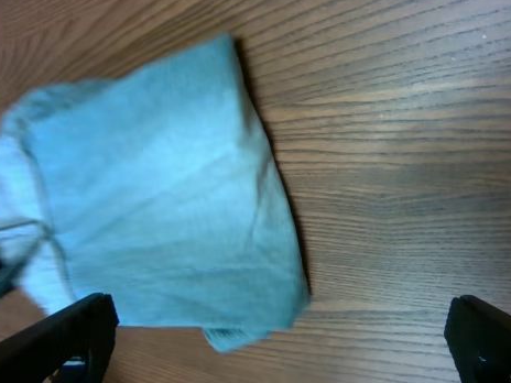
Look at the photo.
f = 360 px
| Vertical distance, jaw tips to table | 18.1 cm |
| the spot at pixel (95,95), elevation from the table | 1.7 cm |
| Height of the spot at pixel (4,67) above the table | 0.0 cm |
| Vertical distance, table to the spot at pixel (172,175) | 1.8 cm |
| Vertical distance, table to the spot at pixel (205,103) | 1.8 cm |
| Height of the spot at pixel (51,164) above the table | 2.6 cm |
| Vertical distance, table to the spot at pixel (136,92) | 2.1 cm |
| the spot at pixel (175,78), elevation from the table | 2.0 cm |
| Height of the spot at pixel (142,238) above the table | 1.8 cm |
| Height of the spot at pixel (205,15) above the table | 0.0 cm |
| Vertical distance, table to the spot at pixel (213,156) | 1.6 cm |
